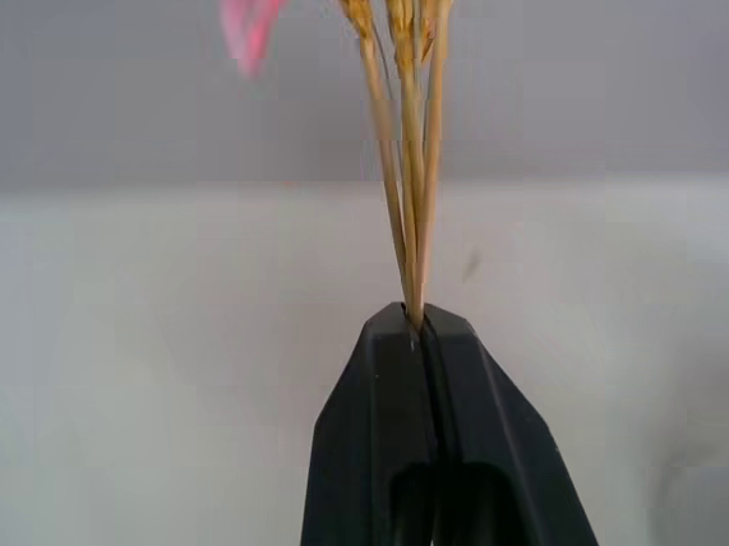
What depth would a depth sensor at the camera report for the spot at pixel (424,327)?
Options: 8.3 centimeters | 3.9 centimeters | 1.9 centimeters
8.3 centimeters
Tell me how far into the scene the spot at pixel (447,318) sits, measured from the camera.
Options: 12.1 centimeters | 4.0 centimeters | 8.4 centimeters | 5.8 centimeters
8.4 centimeters
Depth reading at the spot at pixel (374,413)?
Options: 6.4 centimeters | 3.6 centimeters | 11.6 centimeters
6.4 centimeters
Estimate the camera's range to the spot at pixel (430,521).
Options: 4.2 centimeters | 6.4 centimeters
6.4 centimeters
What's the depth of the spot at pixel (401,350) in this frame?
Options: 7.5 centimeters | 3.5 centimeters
7.5 centimeters
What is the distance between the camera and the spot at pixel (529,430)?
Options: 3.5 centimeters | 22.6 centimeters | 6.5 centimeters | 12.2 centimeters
6.5 centimeters
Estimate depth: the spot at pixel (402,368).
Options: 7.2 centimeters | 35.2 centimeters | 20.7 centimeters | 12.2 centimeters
7.2 centimeters
